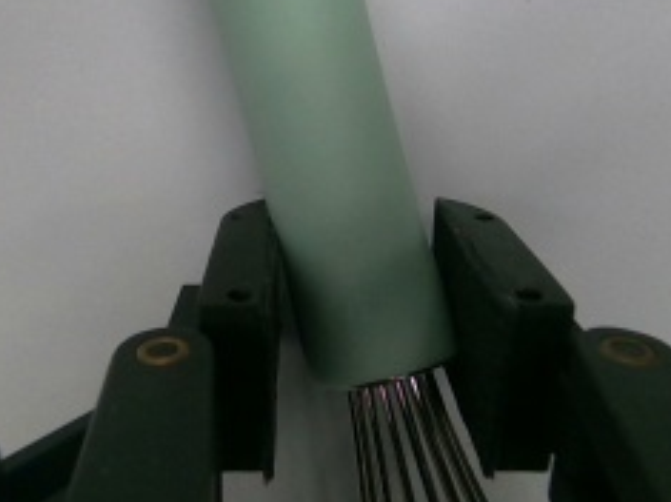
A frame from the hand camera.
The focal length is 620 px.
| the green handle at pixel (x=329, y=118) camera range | 8 centimeters. |
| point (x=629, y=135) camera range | 12 centimeters. |
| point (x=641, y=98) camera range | 12 centimeters. |
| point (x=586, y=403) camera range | 6 centimeters. |
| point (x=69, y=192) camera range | 11 centimeters. |
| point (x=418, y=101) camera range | 11 centimeters. |
